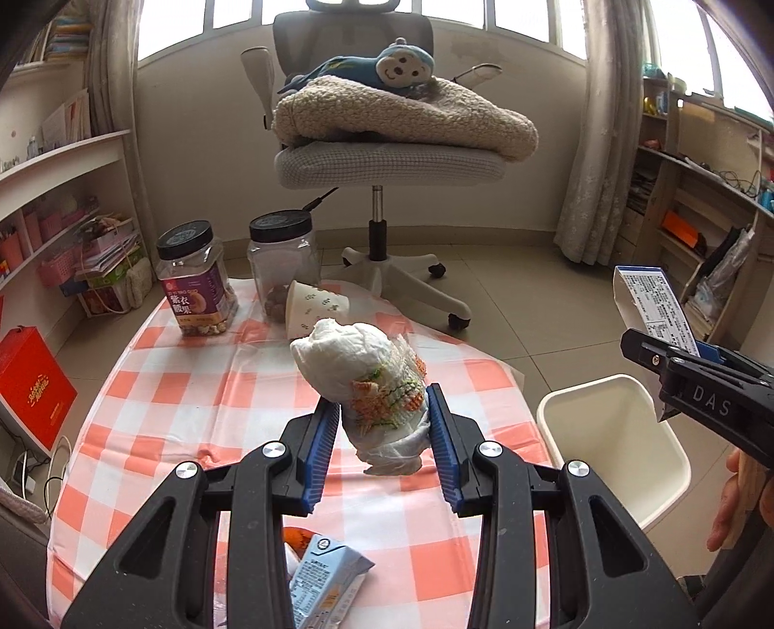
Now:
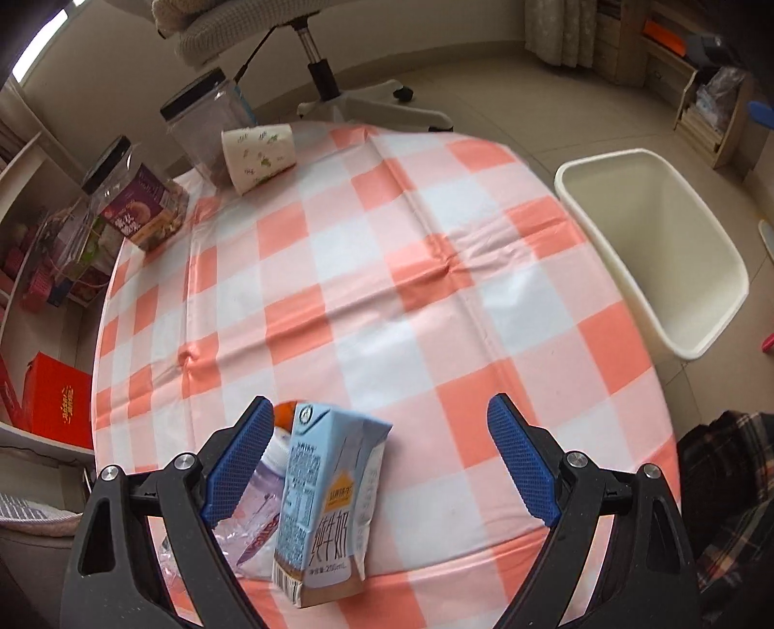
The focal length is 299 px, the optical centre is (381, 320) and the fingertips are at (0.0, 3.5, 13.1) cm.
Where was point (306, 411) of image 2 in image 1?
[324, 542]
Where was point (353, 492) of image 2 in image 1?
[335, 600]
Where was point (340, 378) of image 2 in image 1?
[341, 523]
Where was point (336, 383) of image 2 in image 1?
[337, 526]
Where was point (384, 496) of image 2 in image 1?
[354, 608]
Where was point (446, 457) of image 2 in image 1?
[406, 593]
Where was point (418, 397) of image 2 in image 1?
[395, 550]
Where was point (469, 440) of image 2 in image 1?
[425, 585]
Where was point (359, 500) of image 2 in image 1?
[337, 606]
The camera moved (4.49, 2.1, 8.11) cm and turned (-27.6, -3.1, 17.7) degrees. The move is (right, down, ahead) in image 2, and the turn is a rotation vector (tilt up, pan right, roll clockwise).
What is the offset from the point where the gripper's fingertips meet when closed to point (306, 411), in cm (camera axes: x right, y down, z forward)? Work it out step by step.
Match in image 1: (324, 542)
Lens distortion: too large to triangulate
Depth by eye ≈ 14.6 cm
Right of the camera ≈ -3.8 cm
Down from the camera ≈ 4.7 cm
Offset = (right, down, depth) − fingertips = (-3.8, 4.7, 14.6) − (0.0, 3.5, 13.1) = (-3.8, 1.2, 1.5) cm
Would closing now pinch that exact spot? maybe
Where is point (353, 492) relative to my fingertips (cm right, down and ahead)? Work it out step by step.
Match in image 1: (335, 600)
Lens distortion: too large to triangulate
Depth by eye ≈ 14.1 cm
Right of the camera ≈ -1.5 cm
Down from the camera ≈ 9.3 cm
Offset = (right, down, depth) − fingertips = (-1.5, 9.3, 14.1) − (0.0, 3.5, 13.1) = (-1.5, 5.8, 1.0) cm
Would closing now pinch that exact spot? no
